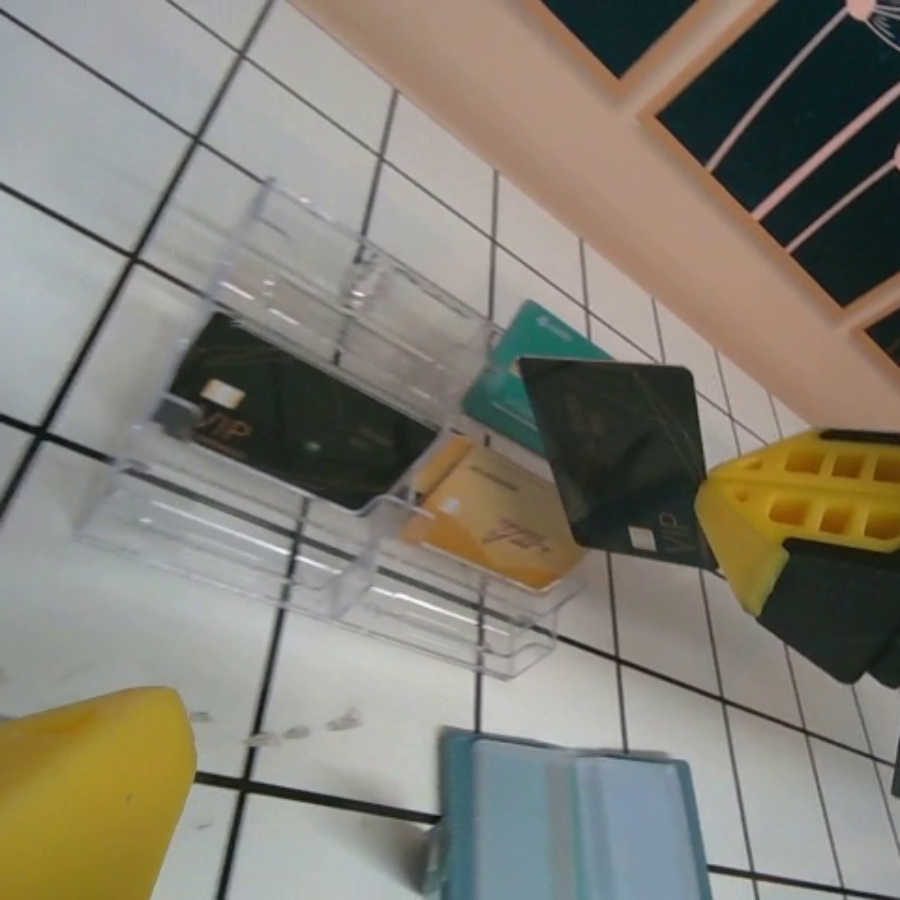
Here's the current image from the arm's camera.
### Of the statements the black card seen at <615, 450> is nearer or the orange card seen at <494, 529> is nearer, regarding closeness to the lens, which one holds?
a. the black card is nearer b. the orange card is nearer
a

### Pulling the black card seen at <615, 450> to centre it in the picture: is the leading edge its left or right side?
a. right b. left
b

### Does the orange card seen at <494, 529> fall short of being as close to the camera as the black card seen at <615, 450>?
a. yes b. no
a

